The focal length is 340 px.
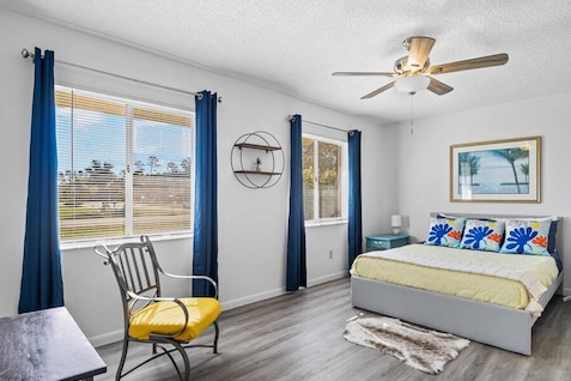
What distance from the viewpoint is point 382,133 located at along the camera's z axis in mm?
6193

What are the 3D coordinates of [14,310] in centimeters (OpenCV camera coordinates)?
(-198, 89, 252)

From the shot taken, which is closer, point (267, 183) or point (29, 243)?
point (29, 243)

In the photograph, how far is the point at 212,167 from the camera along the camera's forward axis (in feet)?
11.7

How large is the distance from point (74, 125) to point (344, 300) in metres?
3.37

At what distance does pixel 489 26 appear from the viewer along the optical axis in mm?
2702

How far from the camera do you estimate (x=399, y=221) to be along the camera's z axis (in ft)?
18.9

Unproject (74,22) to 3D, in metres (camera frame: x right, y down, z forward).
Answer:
(-1.65, -1.31, 2.78)

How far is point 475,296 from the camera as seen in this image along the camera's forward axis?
2945mm

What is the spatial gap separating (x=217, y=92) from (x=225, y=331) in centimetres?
247

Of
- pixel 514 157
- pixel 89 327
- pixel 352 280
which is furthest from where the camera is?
pixel 514 157

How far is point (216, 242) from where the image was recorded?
3.53 meters

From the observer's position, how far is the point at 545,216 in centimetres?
450

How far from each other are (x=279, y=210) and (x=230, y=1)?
2524mm

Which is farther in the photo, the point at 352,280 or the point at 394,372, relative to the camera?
the point at 352,280

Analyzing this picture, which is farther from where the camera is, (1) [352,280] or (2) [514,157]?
(2) [514,157]

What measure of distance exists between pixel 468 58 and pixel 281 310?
3.22 meters

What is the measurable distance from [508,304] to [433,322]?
0.68 metres

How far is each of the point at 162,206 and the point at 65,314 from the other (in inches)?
71.0

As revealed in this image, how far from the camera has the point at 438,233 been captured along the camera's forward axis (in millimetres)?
4737

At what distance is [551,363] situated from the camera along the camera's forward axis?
98.8 inches

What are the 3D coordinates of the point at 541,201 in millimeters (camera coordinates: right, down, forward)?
(3478, 160, 4532)

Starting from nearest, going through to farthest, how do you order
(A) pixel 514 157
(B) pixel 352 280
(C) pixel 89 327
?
1. (C) pixel 89 327
2. (B) pixel 352 280
3. (A) pixel 514 157
